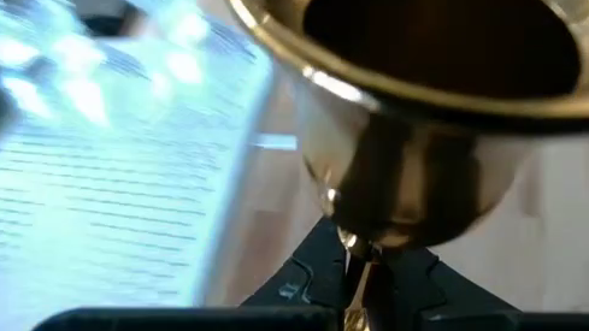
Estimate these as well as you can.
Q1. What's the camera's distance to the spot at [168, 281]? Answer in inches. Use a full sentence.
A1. In this image, the depth of the spot at [168, 281] is roughly 8.9 in.

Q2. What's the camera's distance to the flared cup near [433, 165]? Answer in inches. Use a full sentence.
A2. In this image, the depth of the flared cup near [433, 165] is roughly 2.2 in.

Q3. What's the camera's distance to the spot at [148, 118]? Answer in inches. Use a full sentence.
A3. In this image, the depth of the spot at [148, 118] is roughly 11.8 in.

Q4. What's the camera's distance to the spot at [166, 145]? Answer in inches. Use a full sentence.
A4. In this image, the depth of the spot at [166, 145] is roughly 11.0 in.

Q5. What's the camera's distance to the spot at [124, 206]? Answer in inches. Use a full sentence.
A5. In this image, the depth of the spot at [124, 206] is roughly 10.3 in.

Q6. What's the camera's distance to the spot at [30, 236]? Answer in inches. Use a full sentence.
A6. In this image, the depth of the spot at [30, 236] is roughly 10.7 in.

